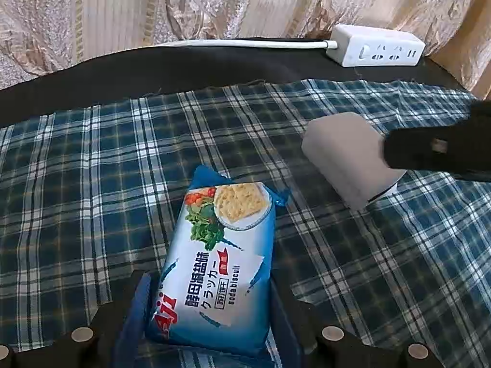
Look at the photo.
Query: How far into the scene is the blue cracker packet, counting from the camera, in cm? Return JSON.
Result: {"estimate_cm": 10.5}
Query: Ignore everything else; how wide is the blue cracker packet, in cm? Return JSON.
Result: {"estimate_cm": 4.2}
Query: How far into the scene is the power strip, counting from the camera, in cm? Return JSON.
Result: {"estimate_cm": 28.1}
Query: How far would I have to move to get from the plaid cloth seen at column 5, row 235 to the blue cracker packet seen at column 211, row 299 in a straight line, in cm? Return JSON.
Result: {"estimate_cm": 12.9}
